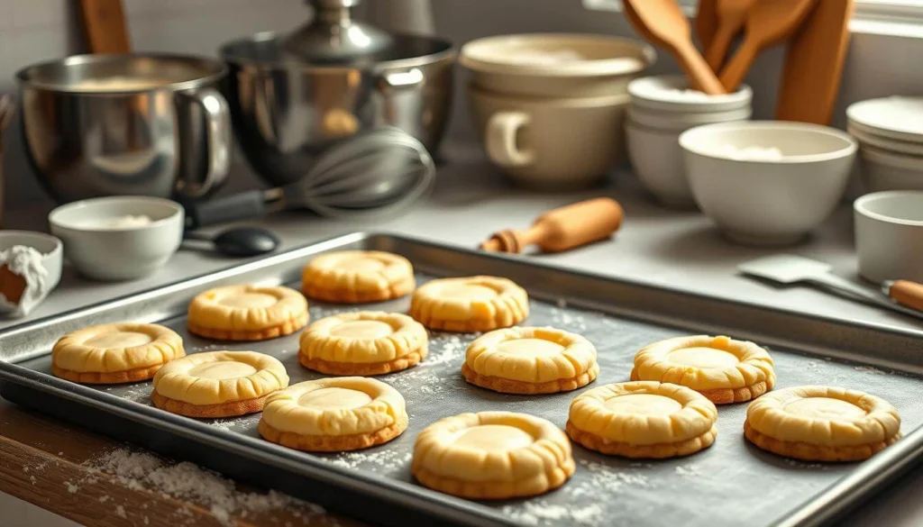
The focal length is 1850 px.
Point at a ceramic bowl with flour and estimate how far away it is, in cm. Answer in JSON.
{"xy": [768, 177], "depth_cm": 129.2}
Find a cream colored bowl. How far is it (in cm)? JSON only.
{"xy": [554, 65], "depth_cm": 143.6}
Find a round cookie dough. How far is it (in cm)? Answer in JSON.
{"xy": [492, 456], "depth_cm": 96.7}
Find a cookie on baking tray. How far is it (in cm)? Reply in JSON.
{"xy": [821, 422], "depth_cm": 99.8}
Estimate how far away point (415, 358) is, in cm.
112.7
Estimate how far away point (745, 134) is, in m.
1.379
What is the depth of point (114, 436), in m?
1.041
